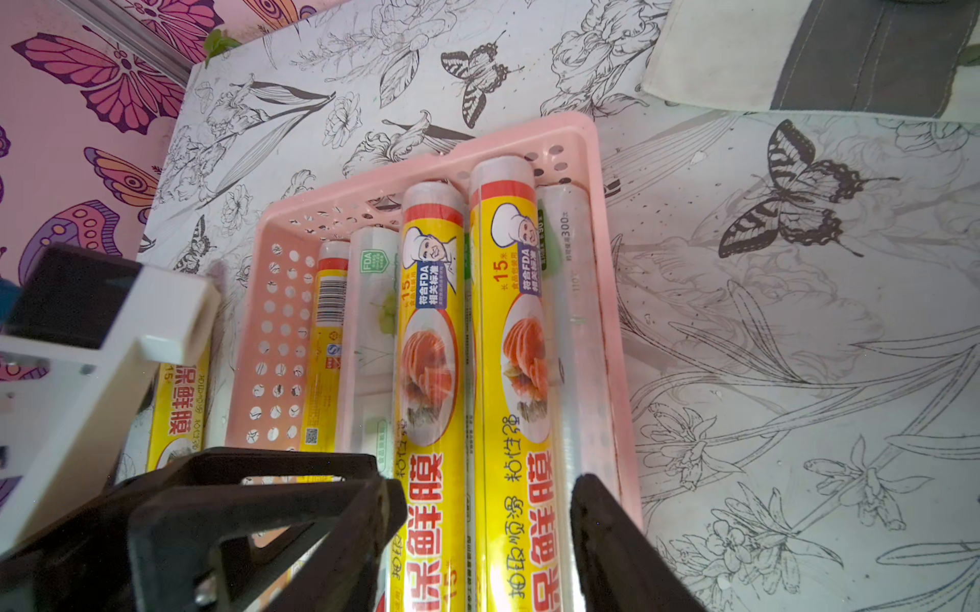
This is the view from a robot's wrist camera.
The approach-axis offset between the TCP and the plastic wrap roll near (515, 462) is 5 cm.
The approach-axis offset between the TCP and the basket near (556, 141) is 15 cm.
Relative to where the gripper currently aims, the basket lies 4 cm to the right and 8 cm up.
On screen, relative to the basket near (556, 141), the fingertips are lower.
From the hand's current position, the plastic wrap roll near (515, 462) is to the right.
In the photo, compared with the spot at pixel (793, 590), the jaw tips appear higher.
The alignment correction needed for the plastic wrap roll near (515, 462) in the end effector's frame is 1 cm to the right and 5 cm down.
